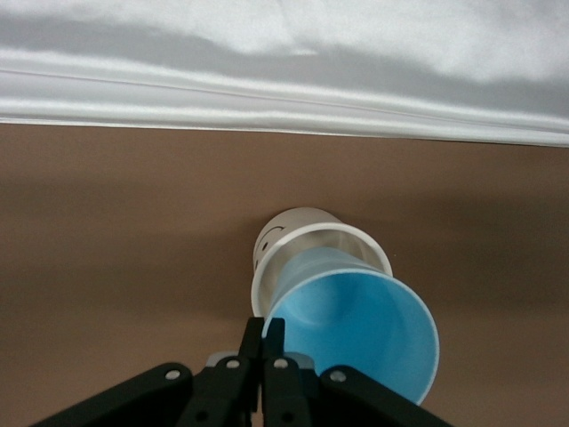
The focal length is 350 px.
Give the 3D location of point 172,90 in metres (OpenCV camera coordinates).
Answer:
(-0.087, -0.096, 0.260)

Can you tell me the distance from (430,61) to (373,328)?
216 millimetres

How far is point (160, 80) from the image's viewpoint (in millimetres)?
257

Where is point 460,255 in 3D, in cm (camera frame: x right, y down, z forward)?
(16.3, 3.6, 32.2)

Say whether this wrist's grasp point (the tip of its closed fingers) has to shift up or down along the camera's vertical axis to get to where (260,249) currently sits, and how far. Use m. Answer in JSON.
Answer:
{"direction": "up", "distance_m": 0.039}

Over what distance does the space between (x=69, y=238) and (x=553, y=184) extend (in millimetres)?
430

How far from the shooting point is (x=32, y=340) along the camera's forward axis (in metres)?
0.291

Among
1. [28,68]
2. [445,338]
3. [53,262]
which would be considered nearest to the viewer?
[28,68]

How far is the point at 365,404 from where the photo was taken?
0.096 m

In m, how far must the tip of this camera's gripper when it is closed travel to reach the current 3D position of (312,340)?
0.057

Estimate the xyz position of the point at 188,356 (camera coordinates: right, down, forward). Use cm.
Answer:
(-9.0, 12.6, 31.0)

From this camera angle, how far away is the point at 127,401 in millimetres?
96

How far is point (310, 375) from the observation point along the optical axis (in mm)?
119

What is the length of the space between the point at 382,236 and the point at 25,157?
0.978 ft

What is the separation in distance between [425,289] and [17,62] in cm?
37.8

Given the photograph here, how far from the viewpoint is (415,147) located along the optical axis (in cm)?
29.7

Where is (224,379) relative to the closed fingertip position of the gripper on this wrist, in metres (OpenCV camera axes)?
(-0.010, -0.011, -0.056)

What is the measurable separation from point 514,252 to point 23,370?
1.500ft

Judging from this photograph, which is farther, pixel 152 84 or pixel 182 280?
pixel 182 280

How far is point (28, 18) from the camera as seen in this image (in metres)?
0.241

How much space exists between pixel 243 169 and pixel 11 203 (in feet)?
0.602

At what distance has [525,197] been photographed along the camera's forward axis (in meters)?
0.318

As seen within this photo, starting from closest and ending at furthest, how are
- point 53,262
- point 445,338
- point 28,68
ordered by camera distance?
point 28,68 < point 53,262 < point 445,338

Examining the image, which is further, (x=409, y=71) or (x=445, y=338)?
(x=445, y=338)

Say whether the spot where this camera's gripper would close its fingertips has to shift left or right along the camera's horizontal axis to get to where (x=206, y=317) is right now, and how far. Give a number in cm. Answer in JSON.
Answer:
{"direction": "left", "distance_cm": 6.1}

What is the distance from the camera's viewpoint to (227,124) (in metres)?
0.272

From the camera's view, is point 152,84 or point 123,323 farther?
point 123,323
